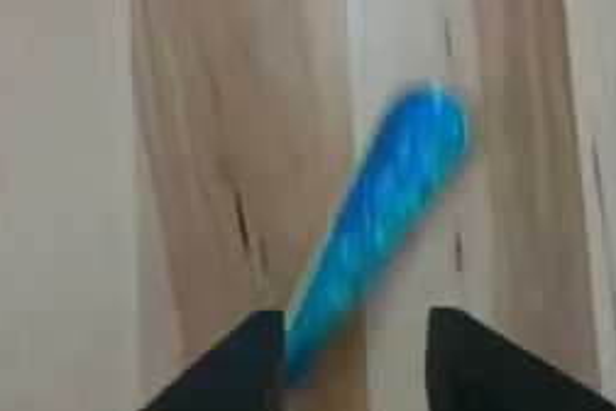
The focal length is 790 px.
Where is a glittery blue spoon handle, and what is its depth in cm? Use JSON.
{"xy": [416, 150], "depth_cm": 15.4}
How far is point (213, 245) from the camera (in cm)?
15.6
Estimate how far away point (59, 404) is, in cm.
15.4
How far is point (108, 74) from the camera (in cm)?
16.1
